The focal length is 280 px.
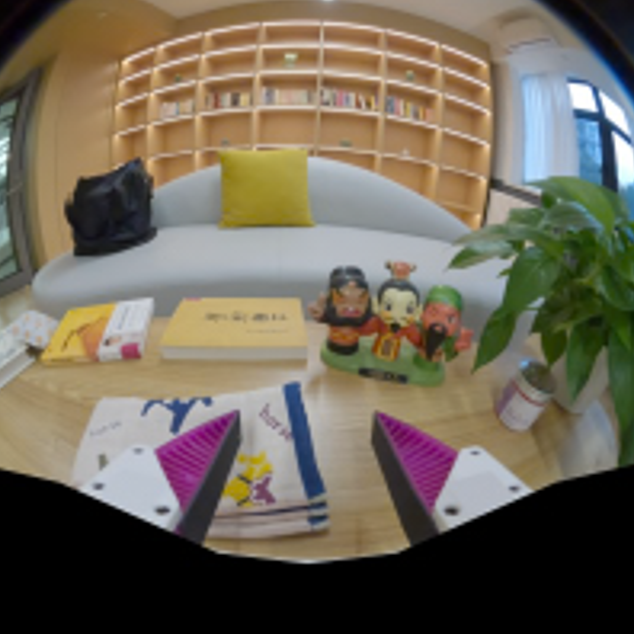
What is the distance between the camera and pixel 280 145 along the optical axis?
2.201m

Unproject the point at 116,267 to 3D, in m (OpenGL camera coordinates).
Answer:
(-0.642, 0.156, -0.721)

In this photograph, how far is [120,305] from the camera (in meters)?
0.411

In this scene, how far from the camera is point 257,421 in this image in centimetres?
24.8

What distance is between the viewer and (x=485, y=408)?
0.309m

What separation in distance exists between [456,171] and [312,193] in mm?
2037

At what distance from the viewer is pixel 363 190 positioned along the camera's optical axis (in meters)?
1.213

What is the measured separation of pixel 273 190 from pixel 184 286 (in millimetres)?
611

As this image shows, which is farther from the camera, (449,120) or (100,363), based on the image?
(449,120)

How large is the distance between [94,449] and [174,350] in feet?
0.594

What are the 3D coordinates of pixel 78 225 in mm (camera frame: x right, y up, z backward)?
(-874, 330, -694)

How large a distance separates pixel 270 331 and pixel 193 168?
2530 mm

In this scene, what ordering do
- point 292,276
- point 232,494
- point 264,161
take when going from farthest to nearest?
point 264,161, point 292,276, point 232,494

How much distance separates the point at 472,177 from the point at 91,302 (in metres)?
3.253

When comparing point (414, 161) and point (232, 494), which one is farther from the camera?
point (414, 161)

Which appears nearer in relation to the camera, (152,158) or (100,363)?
(100,363)

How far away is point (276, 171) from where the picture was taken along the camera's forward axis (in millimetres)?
1075

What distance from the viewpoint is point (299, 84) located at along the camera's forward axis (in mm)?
1908

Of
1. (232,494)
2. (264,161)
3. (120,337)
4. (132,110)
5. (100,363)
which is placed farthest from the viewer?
(132,110)

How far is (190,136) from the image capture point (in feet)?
6.914

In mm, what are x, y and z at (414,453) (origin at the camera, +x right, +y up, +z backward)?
(44, -61, -109)

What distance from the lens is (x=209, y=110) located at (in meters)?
1.886

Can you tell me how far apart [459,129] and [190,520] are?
3254 mm
